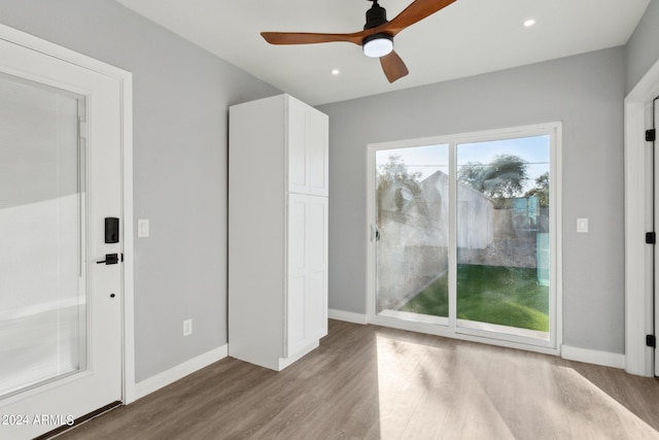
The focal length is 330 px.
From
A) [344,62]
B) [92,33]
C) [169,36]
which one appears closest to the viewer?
[92,33]

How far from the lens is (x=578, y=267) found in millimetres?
2855

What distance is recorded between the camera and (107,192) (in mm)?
2107

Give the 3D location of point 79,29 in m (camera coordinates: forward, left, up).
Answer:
(1.97, 1.51, 1.15)

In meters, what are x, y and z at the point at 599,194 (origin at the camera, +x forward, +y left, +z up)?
(2.77, -2.30, 0.22)

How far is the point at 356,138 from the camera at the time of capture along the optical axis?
13.0 feet

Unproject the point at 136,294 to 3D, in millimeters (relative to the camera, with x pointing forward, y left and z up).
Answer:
(2266, 1342, -515)

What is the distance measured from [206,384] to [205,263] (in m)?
0.94

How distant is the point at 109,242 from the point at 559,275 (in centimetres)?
360

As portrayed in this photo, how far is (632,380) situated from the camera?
2494mm

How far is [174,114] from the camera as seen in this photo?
252cm

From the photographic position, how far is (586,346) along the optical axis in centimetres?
282

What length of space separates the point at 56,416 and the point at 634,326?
4.06 metres

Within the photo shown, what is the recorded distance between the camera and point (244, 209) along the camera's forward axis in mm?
2906

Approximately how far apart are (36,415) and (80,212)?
1137mm

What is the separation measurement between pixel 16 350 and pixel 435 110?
149 inches

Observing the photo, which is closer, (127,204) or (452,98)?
(127,204)

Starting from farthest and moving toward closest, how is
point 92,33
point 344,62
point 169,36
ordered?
point 344,62 > point 169,36 > point 92,33

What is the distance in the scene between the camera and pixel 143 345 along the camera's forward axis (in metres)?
2.31

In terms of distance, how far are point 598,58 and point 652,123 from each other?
70 cm

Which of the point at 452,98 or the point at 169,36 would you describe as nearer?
the point at 169,36

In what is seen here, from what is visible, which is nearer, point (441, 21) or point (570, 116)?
point (441, 21)

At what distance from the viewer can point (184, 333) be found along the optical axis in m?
2.60
